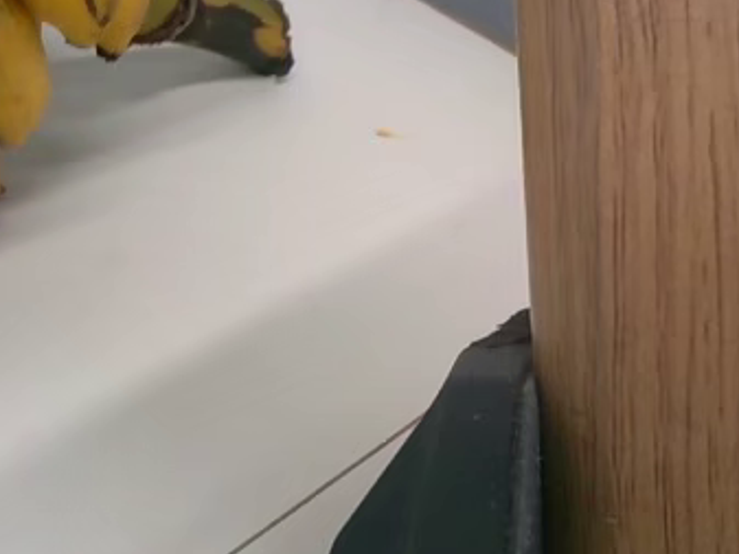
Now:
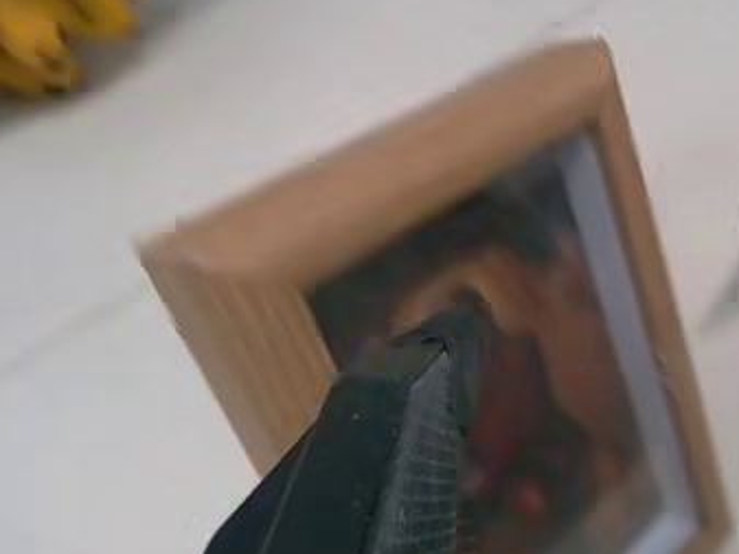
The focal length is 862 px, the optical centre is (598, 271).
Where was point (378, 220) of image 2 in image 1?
out of view
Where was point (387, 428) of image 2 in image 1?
on the gripper
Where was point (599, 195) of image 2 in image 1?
out of view
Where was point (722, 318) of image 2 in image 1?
out of view
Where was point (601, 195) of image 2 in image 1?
out of view
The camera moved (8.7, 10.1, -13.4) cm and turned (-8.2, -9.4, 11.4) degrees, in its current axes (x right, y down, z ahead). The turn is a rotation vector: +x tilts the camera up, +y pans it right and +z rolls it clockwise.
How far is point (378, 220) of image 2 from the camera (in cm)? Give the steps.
Same point in image 1: out of view, so can't triangulate
Estimated depth ≈ 16.7 cm
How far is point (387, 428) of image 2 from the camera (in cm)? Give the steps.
Same point in image 1: it moves with the camera, so can't triangulate
Estimated depth ≈ 7.3 cm
